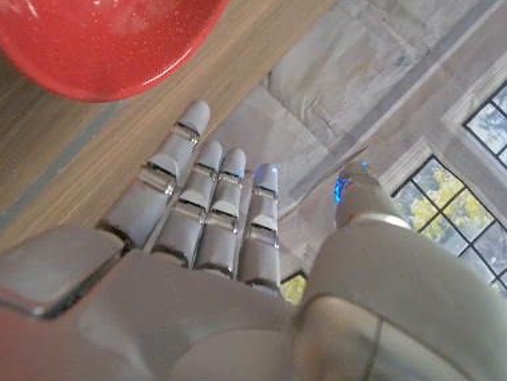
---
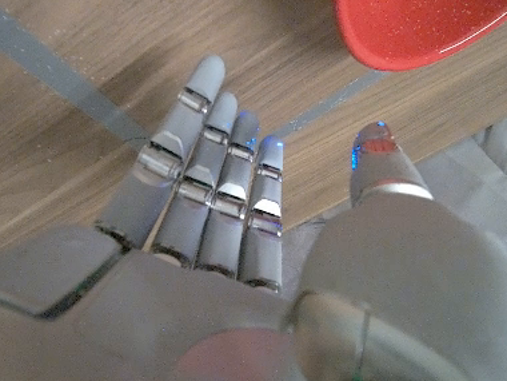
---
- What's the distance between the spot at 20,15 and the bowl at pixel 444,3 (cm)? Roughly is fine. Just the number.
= 24
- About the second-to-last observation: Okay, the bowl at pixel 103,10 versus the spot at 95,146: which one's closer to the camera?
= bowl at pixel 103,10
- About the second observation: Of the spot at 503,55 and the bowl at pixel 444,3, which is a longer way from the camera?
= spot at 503,55
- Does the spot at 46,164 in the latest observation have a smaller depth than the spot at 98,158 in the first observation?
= Yes.
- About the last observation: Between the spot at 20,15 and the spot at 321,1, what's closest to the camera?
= spot at 20,15
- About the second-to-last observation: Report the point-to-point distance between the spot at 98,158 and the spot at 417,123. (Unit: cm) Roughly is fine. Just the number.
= 49
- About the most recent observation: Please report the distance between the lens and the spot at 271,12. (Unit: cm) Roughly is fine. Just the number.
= 19
